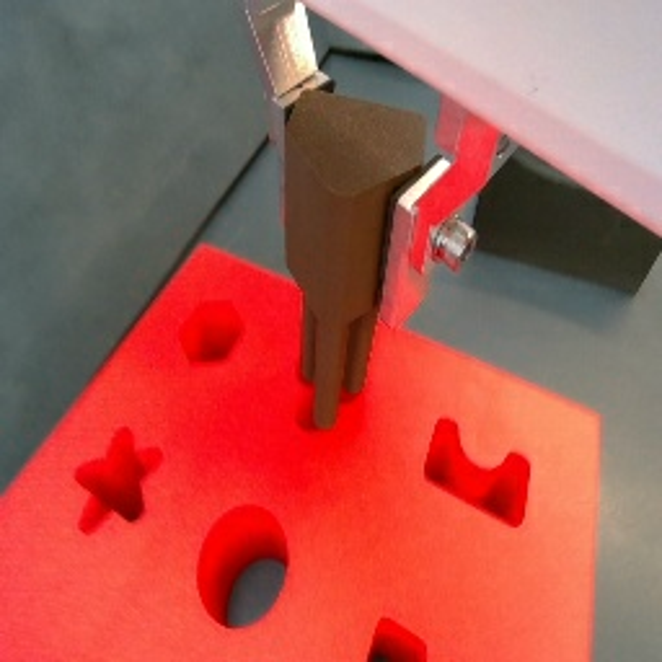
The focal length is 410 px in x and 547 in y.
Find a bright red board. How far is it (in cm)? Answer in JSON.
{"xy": [399, 562], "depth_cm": 15.6}
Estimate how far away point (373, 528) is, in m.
0.163
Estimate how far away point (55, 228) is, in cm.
26.1
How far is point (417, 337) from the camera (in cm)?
21.1
